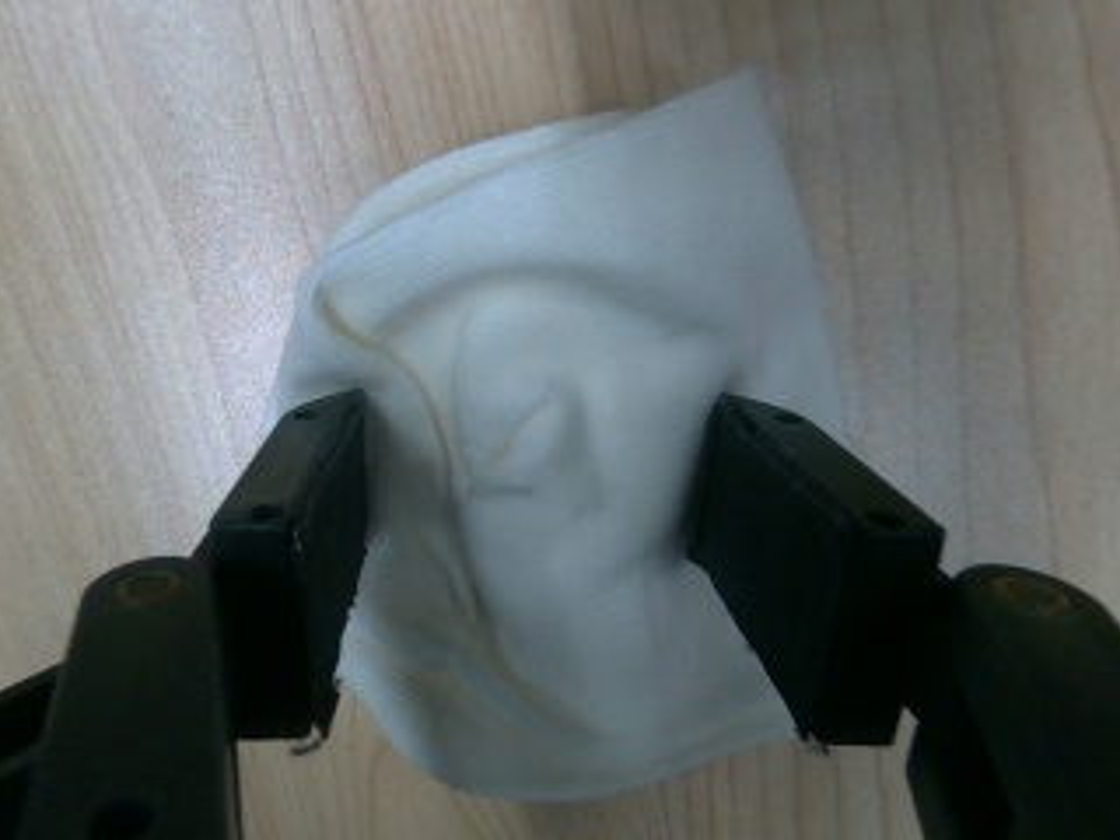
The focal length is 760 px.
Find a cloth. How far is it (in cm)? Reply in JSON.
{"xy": [561, 288], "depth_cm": 9.2}
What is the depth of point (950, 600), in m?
0.07
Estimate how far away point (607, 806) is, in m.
0.13
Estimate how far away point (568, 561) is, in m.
0.10
